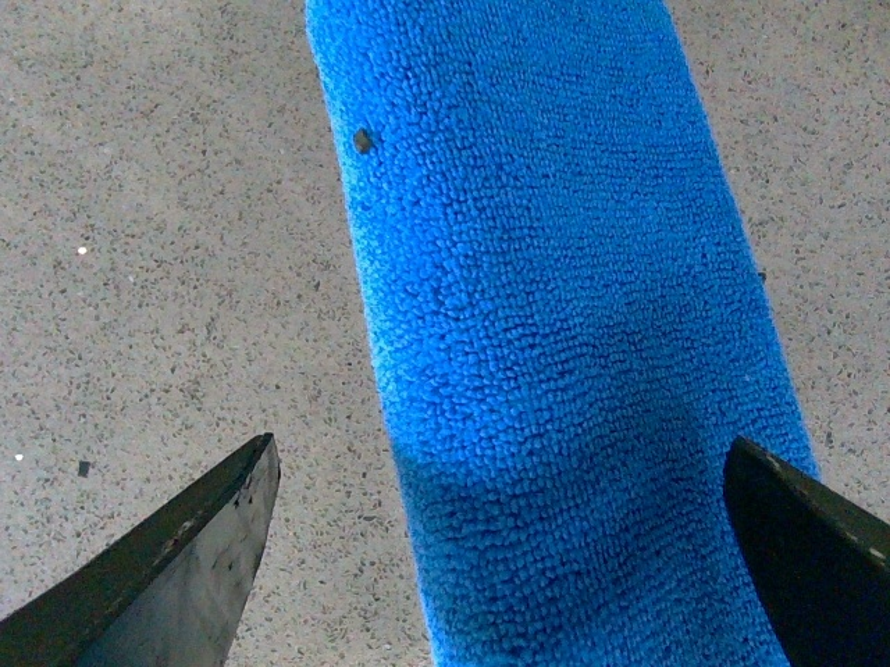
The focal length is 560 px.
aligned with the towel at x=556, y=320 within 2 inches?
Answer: yes
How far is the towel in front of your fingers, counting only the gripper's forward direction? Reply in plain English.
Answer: The forward distance from the fingertips along the tool axis to the towel is 0.4 inches.
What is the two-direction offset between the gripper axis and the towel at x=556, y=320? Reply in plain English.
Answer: The alignment correction needed for the towel at x=556, y=320 in the gripper's own frame is 0.4 inches to the right and 0.9 inches up.
